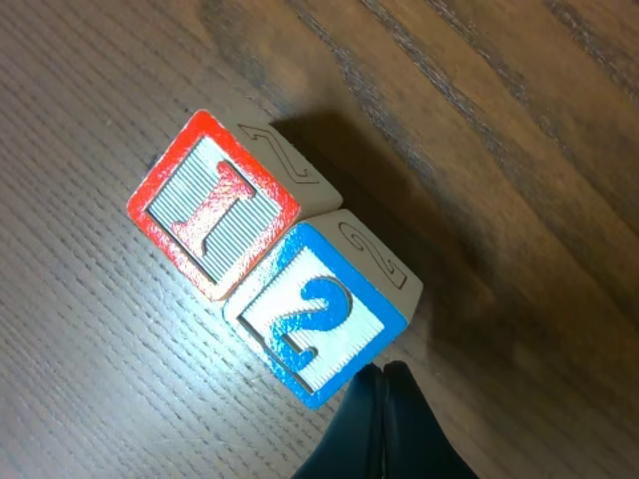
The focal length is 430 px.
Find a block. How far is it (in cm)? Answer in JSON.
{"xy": [320, 306], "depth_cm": 8.4}
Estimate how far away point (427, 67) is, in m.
0.104
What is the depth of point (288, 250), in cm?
8.4
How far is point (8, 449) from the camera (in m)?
0.149
